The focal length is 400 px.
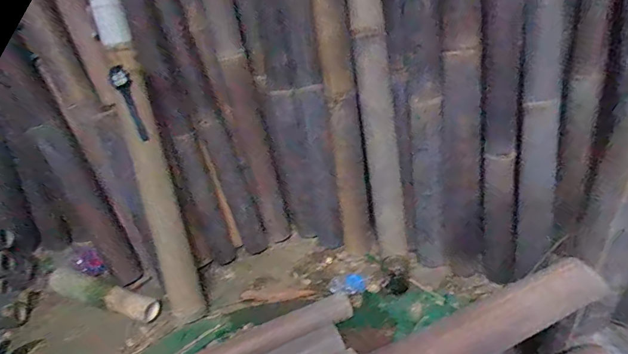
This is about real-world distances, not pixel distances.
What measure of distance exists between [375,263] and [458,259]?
0.719ft

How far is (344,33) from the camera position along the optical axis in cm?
93.1

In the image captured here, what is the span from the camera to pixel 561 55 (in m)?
0.913

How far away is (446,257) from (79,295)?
0.981 metres

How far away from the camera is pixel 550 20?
899mm

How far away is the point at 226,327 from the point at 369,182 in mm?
521

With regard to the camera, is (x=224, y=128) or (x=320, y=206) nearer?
(x=224, y=128)

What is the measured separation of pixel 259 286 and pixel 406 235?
1.388 ft

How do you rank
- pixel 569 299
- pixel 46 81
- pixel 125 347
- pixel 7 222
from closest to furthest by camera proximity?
pixel 569 299 → pixel 46 81 → pixel 125 347 → pixel 7 222

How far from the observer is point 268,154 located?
1123mm

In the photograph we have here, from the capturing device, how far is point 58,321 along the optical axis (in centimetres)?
100.8

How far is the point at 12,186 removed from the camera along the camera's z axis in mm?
1009

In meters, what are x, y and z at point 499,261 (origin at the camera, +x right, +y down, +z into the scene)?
(0.483, 0.220, 1.044)

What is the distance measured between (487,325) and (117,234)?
1066mm

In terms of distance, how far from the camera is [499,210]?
3.339ft

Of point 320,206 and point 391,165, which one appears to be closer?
point 391,165

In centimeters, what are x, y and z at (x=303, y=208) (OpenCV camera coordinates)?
(-3.1, 9.4, 120.5)

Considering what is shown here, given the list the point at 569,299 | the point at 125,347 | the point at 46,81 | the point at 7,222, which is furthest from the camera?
the point at 7,222

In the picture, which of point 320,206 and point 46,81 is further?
point 320,206

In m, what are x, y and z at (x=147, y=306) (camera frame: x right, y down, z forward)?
(-0.416, 0.323, 1.005)

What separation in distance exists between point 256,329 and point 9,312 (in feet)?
2.135

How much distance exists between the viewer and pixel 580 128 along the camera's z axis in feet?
3.021

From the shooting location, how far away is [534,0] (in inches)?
34.69
